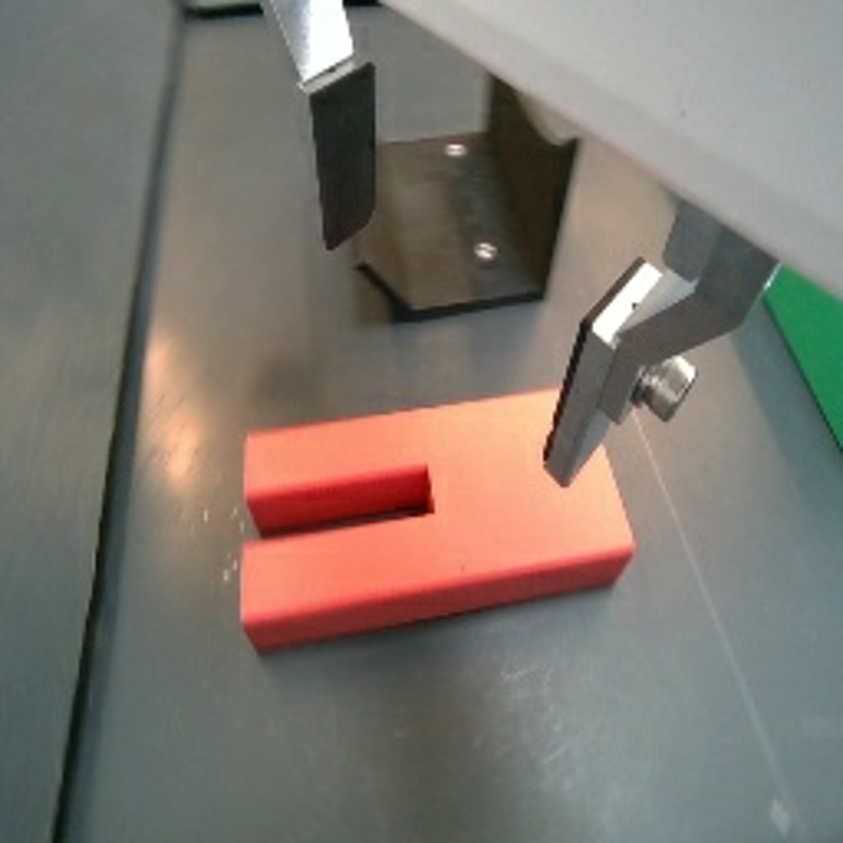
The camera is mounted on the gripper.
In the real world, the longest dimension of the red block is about 15.1 centimetres.
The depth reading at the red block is 20.1 centimetres.
